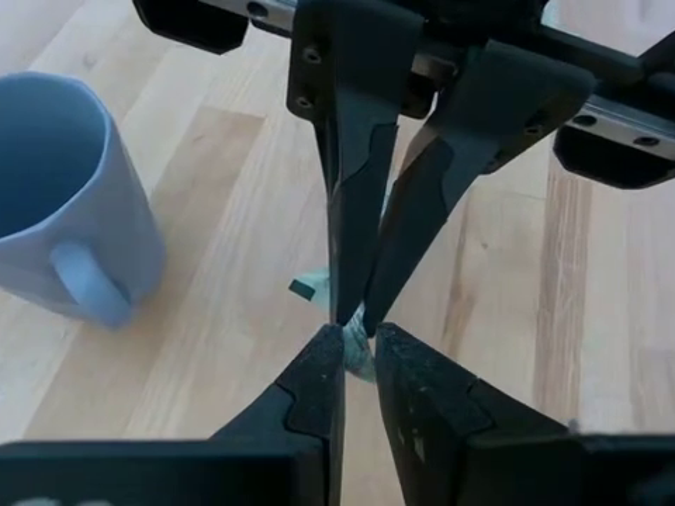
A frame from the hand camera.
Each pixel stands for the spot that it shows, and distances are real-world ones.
* **the spot at (17, 110)–the spot at (438, 308) distance:** 22.4cm
* **the spot at (197, 343) distance to camera:** 23.5cm
* **the spot at (99, 241) vs the spot at (170, 287) farther:** The spot at (170, 287)
